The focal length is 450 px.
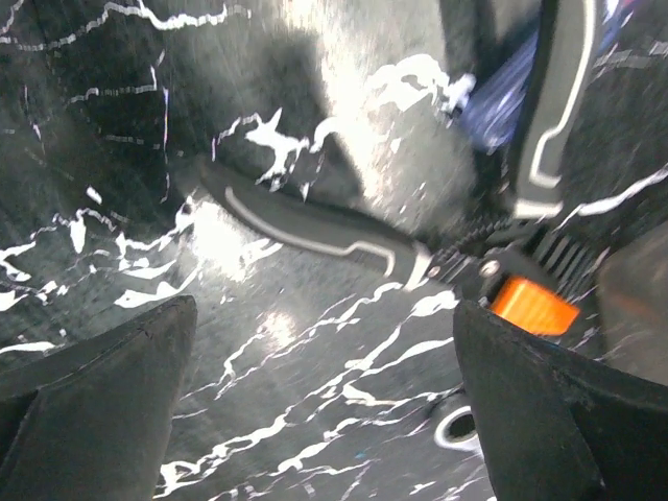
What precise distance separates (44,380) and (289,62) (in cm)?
11.5

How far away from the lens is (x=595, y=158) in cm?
20.1

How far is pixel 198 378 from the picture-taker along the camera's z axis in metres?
0.20

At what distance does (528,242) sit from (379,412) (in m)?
0.12

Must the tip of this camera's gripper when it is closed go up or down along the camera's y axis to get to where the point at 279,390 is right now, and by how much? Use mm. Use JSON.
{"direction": "down", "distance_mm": 50}

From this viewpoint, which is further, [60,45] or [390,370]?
[390,370]

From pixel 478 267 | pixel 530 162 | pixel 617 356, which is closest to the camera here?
pixel 530 162

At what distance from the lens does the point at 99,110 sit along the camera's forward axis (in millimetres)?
140

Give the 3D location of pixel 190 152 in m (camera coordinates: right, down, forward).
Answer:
(-0.049, -0.033, 0.153)

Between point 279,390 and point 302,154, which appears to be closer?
point 302,154

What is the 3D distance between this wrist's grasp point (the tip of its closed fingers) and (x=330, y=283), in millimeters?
48

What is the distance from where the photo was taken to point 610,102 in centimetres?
18.7

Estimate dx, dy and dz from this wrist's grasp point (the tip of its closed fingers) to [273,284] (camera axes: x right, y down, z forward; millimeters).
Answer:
(-21, -5, 41)

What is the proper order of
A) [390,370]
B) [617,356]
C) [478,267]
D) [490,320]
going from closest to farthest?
[490,320]
[478,267]
[390,370]
[617,356]

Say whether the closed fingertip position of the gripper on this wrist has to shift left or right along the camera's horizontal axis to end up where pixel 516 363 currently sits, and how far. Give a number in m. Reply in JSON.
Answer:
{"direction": "right", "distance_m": 0.044}

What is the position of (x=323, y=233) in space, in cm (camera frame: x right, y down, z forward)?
(-0.4, -0.6, 16.8)

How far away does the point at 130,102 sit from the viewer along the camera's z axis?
0.462 ft

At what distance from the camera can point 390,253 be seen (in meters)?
0.18

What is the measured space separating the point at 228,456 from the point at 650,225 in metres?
0.25

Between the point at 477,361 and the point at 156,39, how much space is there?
13.2 centimetres

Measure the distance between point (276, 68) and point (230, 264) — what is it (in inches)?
2.98

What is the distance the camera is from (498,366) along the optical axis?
0.11m

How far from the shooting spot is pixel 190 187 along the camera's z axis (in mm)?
159

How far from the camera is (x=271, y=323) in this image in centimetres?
19.9

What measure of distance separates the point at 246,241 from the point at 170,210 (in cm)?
3.1

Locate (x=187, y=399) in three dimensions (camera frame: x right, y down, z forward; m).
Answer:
(-0.069, 0.070, 0.209)

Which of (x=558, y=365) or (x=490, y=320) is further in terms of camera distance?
(x=490, y=320)
